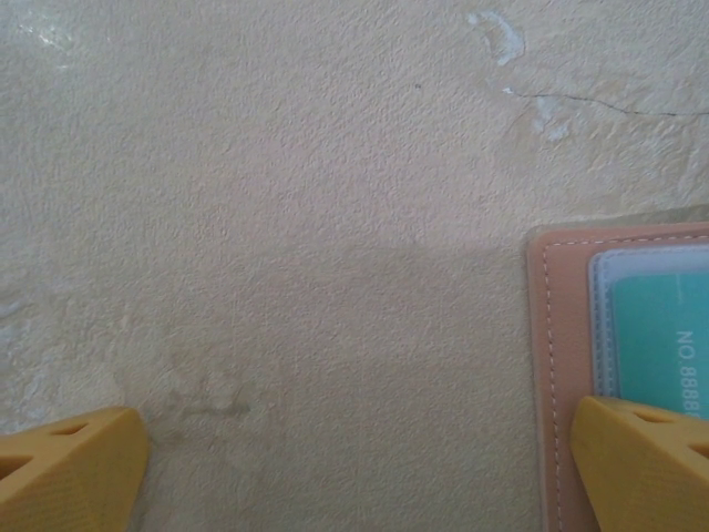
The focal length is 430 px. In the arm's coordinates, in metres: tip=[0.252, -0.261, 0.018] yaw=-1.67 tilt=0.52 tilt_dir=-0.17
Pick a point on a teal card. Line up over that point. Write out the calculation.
Teal card: pixel (660, 310)
Where the gripper would land: (353, 417)
Offset right in the picture ≈ 0.064 m
Offset up in the picture ≈ 0.024 m
Picture right, in the arm's axes = (cos(yaw), sin(yaw)) = (cos(-1.67), sin(-1.67)) = (-0.099, -0.995)
Picture up, in the arm's axes = (-sin(yaw), cos(yaw)) = (0.995, -0.099)
Move = offset right × picture right + offset up × picture up = 0.064 × (-0.099, -0.995) + 0.024 × (0.995, -0.099) = (0.018, -0.066) m
Goal = tip + move = (0.252, -0.261) + (0.018, -0.066) = (0.270, -0.327) m
Distance to move = √(0.018² + (-0.066)²) = 0.068 m
Lined up before moving (within 0.02 m)? 0.068 ≥ 0.02, so no
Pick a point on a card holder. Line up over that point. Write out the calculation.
Card holder: pixel (559, 255)
Where the gripper would land: (353, 417)
Offset right in the picture ≈ 0.047 m
Offset up in the picture ≈ 0.037 m
Picture right, in the arm's axes = (cos(yaw), sin(yaw)) = (cos(-1.67), sin(-1.67)) = (-0.099, -0.995)
Picture up, in the arm's axes = (-sin(yaw), cos(yaw)) = (0.995, -0.099)
Move = offset right × picture right + offset up × picture up = 0.047 × (-0.099, -0.995) + 0.037 × (0.995, -0.099) = (0.032, -0.050) m
Goal = tip + move = (0.252, -0.261) + (0.032, -0.050) = (0.284, -0.311) m
Distance to move = √(0.032² + (-0.050)²) = 0.059 m
Lined up before moving (within 0.02 m)? 0.059 ≥ 0.02, so no
